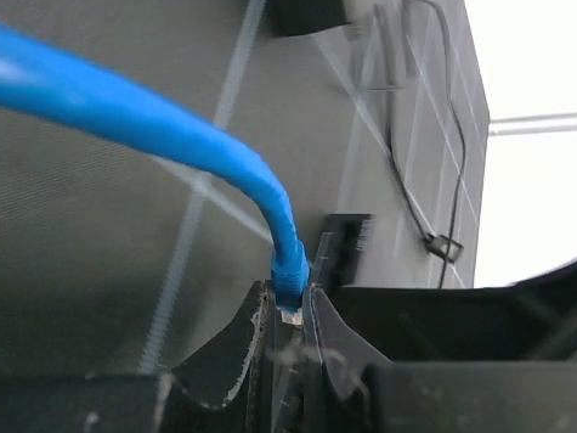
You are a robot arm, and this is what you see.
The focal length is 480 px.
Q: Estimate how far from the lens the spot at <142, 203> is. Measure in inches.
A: About 5.7 in.
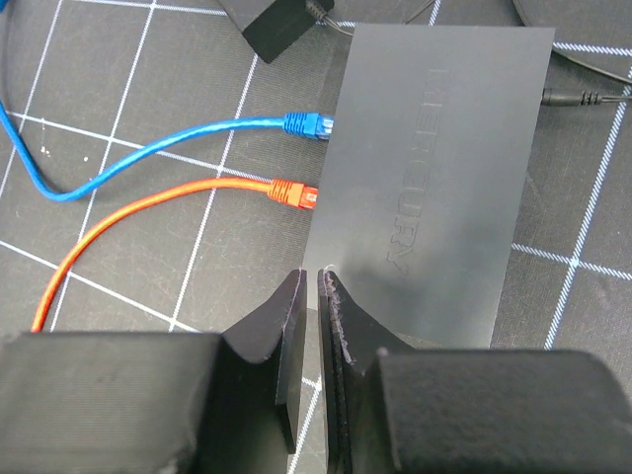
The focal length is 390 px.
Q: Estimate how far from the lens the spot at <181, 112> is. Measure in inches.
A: About 10.8 in.
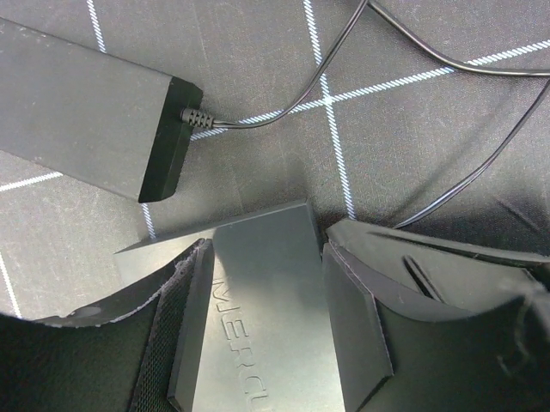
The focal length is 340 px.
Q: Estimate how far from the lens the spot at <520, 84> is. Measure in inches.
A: About 5.9 in.
